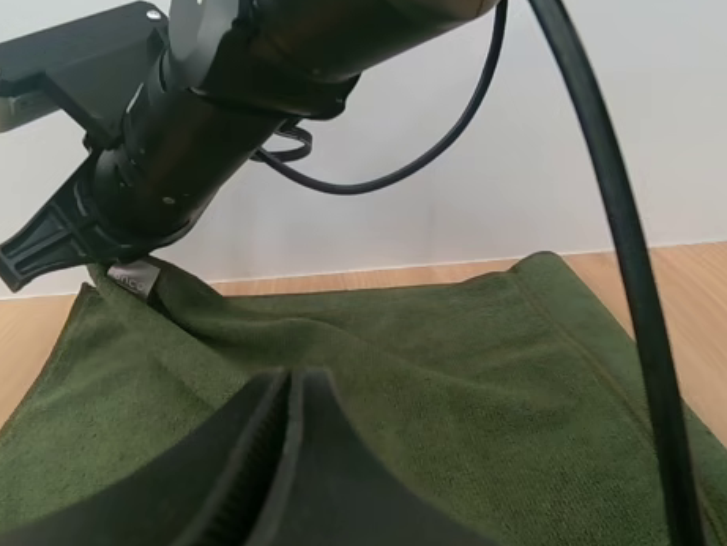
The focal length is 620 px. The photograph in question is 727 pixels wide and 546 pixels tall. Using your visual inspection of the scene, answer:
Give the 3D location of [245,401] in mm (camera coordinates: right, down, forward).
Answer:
(-19, 21, 101)

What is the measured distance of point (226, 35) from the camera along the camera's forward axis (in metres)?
0.198

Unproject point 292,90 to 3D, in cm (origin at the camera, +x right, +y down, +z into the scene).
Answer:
(-2.6, -6.7, 22.0)

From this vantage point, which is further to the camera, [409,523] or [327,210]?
[327,210]

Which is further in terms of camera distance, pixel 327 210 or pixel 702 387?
pixel 327 210

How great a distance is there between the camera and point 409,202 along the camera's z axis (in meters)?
0.476

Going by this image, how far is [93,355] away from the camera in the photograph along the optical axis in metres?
0.414

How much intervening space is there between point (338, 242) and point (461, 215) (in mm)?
100

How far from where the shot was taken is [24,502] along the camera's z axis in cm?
30.8

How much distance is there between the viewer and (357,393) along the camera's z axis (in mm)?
363

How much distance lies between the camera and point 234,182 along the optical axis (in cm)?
46.4

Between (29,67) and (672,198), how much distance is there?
1.471 ft

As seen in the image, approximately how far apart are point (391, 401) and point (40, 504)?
188 millimetres

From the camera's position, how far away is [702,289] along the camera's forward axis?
1.433 ft

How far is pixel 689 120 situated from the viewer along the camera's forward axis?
44.9 centimetres

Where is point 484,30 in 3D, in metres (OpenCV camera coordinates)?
(0.084, -0.167, 0.413)

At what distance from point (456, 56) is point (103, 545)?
41.5 centimetres

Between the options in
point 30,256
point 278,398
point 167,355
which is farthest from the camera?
point 167,355

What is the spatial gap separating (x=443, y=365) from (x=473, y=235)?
14.5 centimetres

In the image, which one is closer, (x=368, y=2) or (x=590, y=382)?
(x=368, y=2)

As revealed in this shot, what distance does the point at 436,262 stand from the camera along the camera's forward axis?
0.503 m

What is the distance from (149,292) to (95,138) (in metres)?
0.138

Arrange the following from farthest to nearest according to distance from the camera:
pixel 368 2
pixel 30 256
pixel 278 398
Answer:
pixel 30 256 → pixel 368 2 → pixel 278 398
